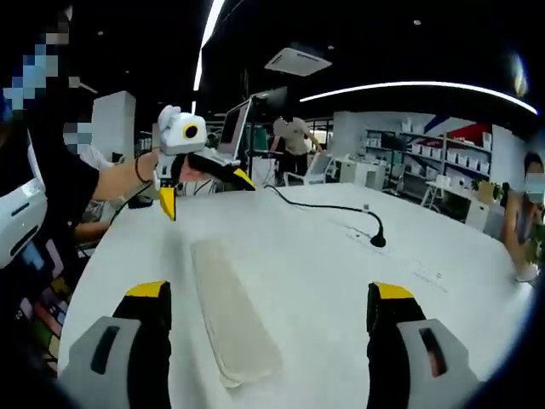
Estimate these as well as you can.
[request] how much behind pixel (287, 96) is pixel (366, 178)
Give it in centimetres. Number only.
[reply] 152
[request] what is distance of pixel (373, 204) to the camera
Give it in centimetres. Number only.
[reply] 63
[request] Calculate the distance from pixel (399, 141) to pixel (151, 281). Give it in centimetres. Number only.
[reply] 401
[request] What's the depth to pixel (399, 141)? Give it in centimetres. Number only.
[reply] 276
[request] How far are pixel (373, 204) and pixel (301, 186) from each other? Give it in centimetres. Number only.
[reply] 36
